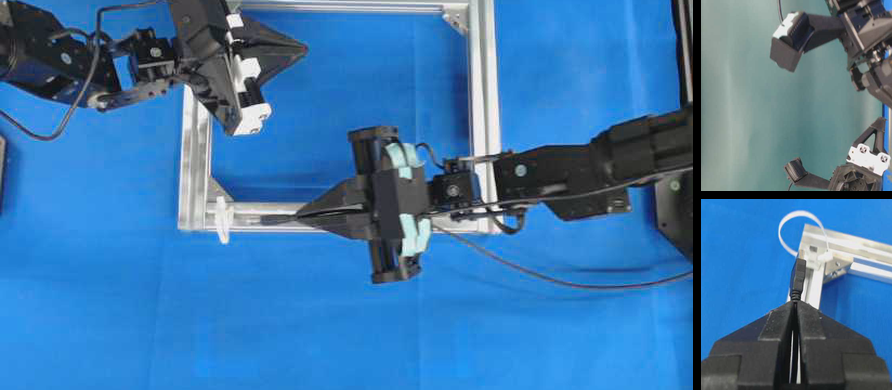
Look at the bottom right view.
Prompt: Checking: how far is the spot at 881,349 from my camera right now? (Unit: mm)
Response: roughly 244mm

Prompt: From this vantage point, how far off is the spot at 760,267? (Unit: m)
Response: roughly 0.274m

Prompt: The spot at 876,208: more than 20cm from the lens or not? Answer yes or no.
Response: yes

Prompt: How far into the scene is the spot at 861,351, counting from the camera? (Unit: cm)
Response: roughly 8.3cm

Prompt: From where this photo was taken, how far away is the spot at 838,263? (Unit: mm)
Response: roughly 266mm

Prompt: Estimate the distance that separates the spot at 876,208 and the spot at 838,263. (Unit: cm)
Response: roughly 15.5cm

